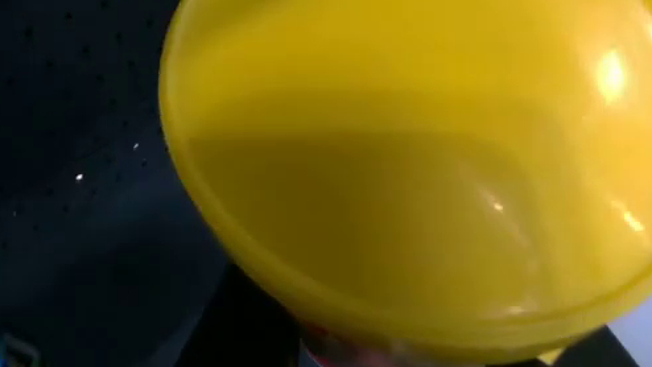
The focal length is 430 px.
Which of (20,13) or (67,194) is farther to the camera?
(67,194)

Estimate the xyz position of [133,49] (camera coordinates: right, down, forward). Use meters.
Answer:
(-0.154, -0.108, 0.358)

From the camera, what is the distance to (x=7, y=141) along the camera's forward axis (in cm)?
33.4

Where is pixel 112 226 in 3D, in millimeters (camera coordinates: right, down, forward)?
(-188, 38, 391)

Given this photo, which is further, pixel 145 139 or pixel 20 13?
pixel 145 139

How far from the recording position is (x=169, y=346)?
1.047 ft

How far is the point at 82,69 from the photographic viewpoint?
1.117ft

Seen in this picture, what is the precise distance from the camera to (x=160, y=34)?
366mm

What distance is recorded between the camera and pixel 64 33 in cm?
31.9

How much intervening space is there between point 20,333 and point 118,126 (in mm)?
177

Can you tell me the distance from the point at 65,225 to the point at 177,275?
12.3 cm

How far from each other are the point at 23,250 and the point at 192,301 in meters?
0.162

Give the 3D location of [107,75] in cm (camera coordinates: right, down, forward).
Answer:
(-17.4, -8.6, 35.6)

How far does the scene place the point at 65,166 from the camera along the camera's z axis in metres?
0.374

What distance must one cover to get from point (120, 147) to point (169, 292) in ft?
0.464

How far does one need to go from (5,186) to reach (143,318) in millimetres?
151

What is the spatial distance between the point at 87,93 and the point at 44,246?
139mm

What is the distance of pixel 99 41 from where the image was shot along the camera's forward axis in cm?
33.8

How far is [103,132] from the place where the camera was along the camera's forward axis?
1.244 feet

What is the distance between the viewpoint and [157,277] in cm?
35.6
